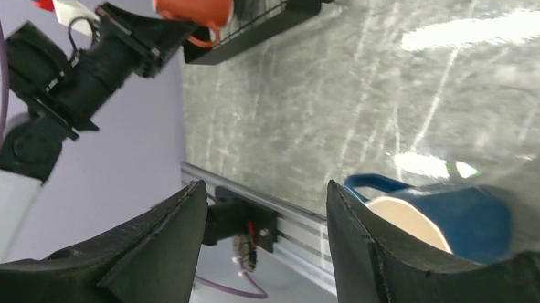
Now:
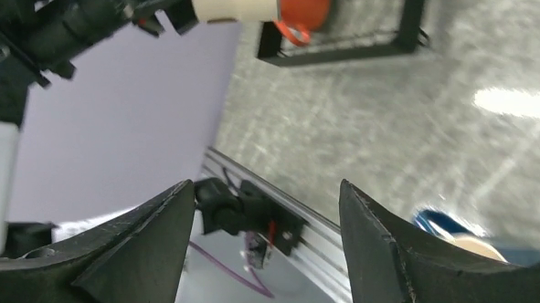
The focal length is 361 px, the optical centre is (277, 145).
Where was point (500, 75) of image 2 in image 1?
[404, 9]
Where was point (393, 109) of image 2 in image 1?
[321, 77]
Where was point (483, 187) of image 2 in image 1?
[419, 133]
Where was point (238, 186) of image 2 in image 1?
[213, 195]
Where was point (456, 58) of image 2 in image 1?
[361, 5]
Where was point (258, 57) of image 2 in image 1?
[186, 61]
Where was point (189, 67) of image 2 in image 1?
[137, 91]
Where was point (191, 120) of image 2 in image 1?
[155, 141]
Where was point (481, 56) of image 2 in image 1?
out of view
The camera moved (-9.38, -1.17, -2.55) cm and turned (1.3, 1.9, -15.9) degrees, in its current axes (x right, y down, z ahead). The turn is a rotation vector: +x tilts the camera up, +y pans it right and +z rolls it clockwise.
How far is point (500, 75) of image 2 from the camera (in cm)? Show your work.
In image 1: (404, 9)
Lens distortion: small
Without the rotation = (404, 9) rotated by (-1.3, -1.9, 15.9) degrees = (420, 57)
Parallax in x = 420 − 500 = -80 px
Pixels from centre = 420 − 277 = 143 px
Depth = (focal length × move right − pixels from centre × move ahead) / parallax = (361 × (-9.38) − 143 × (-2.55)) / (-80) = (-3386.18 − (-364.65)) / (-80) = -3021.53 / (-80) = 37.8 cm
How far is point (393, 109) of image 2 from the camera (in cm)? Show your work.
In image 1: (321, 77)
Lens distortion: small
Without the rotation = (321, 77) rotated by (-1.3, -1.9, 15.9) degrees = (325, 98)
Parallax in x = 325 − 393 = -68 px
Pixels from centre = 325 − 277 = 48 px
Depth = (focal length × move right − pixels from centre × move ahead) / parallax = (361 × (-9.38) − 48 × (-2.55)) / (-68) = (-3386.18 − (-122.4)) / (-68) = -3263.78 / (-68) = 48.0 cm
